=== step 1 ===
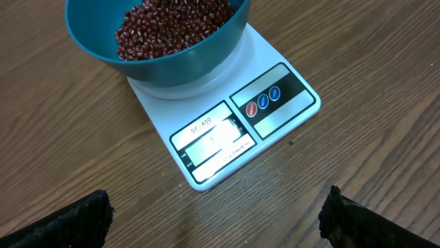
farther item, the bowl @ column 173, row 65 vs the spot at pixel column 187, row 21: spot at pixel column 187, row 21
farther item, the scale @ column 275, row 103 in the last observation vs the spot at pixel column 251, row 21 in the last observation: spot at pixel column 251, row 21 in the last observation
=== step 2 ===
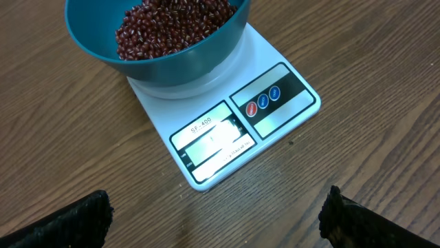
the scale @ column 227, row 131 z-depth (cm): 21.8
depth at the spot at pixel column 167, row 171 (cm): 23.1
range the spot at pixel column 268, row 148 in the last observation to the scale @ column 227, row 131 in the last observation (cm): 4.5
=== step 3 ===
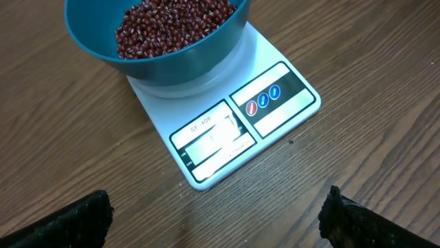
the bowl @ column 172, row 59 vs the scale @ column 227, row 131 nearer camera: bowl
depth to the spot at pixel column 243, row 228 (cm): 20.1
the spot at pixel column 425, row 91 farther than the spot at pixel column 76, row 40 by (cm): 4.8
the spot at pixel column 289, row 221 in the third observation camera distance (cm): 19.8
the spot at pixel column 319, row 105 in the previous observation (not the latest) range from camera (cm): 21.8
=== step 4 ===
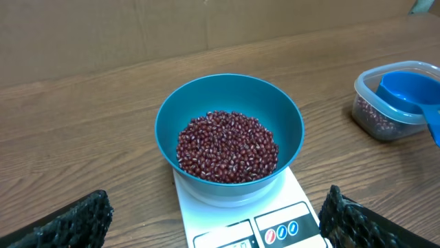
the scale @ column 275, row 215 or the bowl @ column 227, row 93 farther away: bowl
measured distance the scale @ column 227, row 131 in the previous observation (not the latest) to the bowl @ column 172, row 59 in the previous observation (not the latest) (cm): 9.0
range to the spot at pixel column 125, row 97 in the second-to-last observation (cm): 27.3
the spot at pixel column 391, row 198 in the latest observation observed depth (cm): 29.9
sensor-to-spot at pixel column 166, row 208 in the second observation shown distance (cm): 21.7
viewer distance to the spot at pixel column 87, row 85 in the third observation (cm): 29.0
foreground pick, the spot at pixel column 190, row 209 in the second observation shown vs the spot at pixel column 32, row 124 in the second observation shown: spot at pixel column 190, row 209 in the second observation shown
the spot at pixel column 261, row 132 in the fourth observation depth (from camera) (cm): 30.9
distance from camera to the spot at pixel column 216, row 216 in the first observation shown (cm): 20.8
